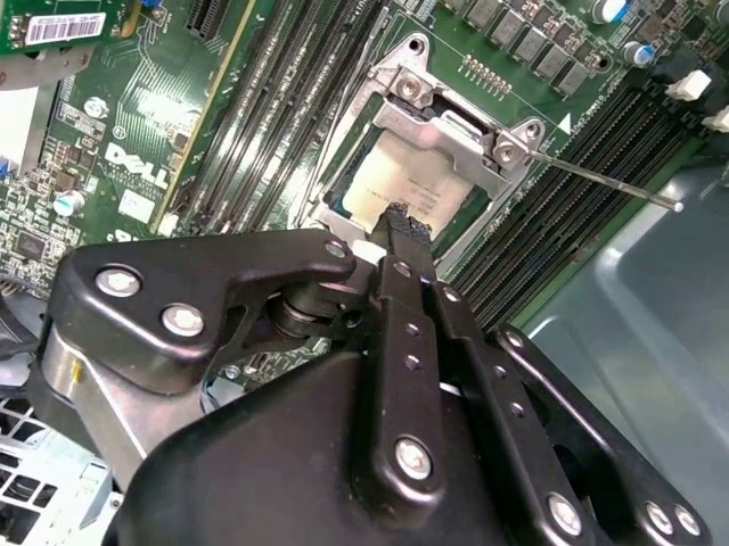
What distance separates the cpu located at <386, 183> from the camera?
18.0cm.
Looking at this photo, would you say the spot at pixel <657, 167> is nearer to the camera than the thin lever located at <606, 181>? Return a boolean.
False
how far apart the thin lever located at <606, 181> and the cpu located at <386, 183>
7.8cm.
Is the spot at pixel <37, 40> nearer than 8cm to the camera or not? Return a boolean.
False
